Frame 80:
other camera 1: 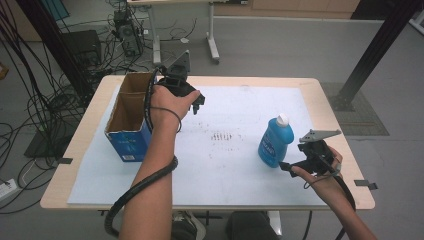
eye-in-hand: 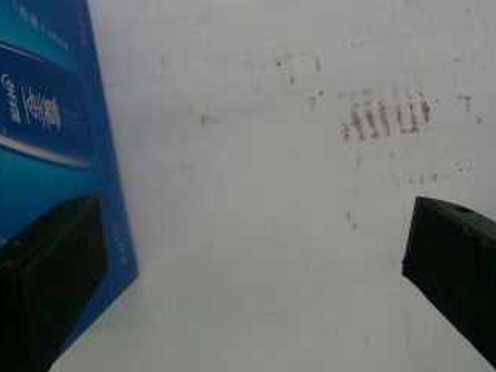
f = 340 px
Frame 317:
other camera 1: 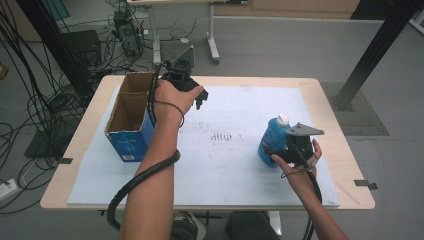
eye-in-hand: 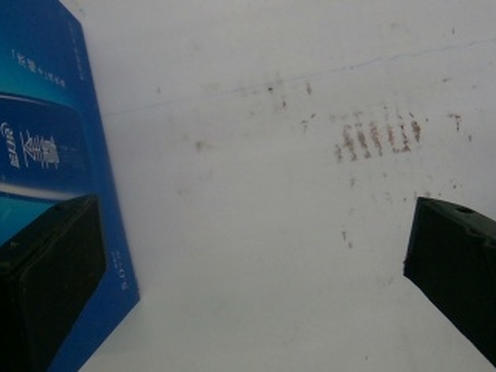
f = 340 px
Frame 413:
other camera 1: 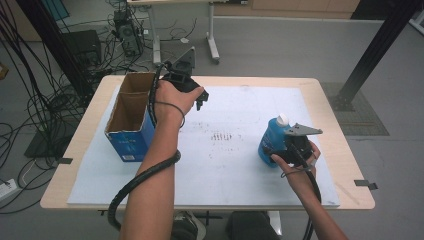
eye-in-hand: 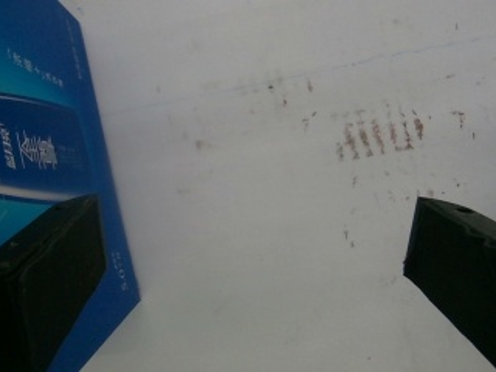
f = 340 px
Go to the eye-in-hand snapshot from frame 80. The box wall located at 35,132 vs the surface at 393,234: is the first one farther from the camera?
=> no
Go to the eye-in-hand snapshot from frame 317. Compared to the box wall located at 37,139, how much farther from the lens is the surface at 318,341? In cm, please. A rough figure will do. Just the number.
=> 12
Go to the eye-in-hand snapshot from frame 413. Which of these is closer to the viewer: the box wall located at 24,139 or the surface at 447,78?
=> box wall located at 24,139
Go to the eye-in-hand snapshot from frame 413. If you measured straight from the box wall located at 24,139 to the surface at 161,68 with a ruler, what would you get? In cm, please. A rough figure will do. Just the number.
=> 14
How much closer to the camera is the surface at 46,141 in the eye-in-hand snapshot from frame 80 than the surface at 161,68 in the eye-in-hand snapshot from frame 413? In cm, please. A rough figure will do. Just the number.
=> 11
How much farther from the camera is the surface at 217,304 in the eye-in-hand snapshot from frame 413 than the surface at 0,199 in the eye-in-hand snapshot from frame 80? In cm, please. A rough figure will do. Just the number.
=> 16
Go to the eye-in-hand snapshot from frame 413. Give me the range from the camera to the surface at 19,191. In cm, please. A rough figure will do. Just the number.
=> 15
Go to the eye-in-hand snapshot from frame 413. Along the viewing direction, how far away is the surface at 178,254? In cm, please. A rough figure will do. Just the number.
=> 29
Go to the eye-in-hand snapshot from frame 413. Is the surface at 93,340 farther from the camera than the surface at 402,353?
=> no
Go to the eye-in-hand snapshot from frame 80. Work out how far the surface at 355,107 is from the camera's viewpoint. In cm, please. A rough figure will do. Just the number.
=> 28
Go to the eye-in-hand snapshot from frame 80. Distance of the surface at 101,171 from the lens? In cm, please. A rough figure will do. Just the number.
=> 24
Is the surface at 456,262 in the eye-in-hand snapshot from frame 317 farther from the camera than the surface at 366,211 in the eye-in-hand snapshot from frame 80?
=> no
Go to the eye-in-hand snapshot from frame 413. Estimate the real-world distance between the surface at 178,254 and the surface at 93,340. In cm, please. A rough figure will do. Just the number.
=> 10
